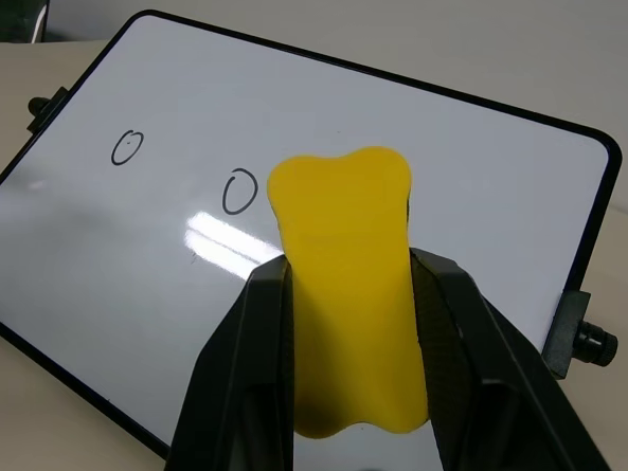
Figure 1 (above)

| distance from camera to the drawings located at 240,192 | 20.2 cm |
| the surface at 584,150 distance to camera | 18.6 cm |
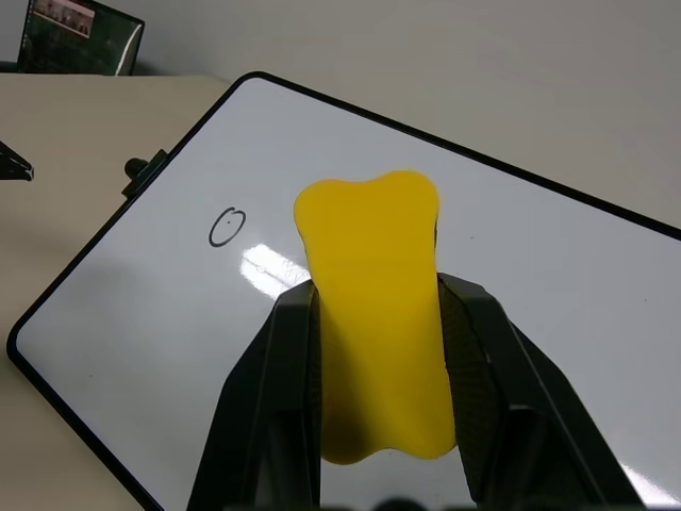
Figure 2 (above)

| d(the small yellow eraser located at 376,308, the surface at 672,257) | 14.2 cm |
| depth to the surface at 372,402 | 8.9 cm |
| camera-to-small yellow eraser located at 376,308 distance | 9.3 cm |
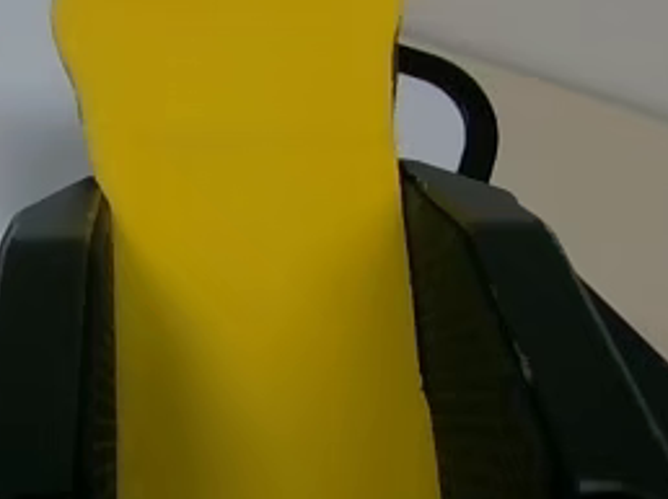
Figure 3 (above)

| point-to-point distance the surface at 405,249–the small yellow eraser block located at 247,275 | 1.5 cm |
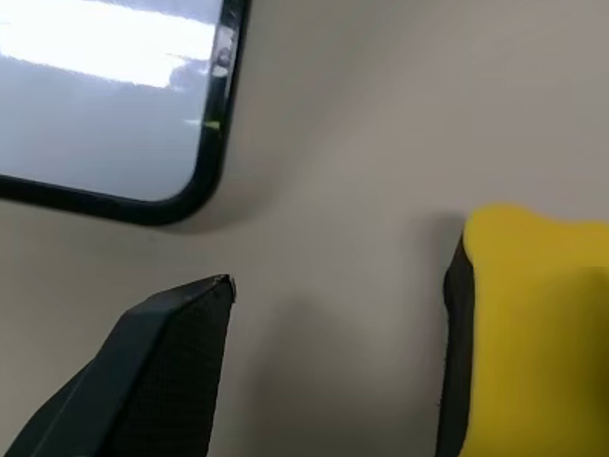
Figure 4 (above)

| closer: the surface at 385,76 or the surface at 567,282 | The surface at 567,282 |
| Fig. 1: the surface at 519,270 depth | 17.1 cm |
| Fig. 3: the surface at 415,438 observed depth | 9.5 cm |
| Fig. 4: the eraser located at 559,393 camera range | 9.5 cm |
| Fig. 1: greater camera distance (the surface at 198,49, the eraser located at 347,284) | The surface at 198,49 |
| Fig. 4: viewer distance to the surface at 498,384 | 9.6 cm |
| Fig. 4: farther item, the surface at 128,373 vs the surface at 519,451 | The surface at 519,451 |
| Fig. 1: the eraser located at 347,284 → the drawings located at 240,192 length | 12.1 cm |
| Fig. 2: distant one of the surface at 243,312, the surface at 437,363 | The surface at 243,312 |
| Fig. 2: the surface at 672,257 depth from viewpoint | 16.2 cm |
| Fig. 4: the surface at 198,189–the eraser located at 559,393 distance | 7.8 cm |
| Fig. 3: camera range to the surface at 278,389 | 9.5 cm |
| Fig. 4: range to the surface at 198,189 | 12.4 cm |
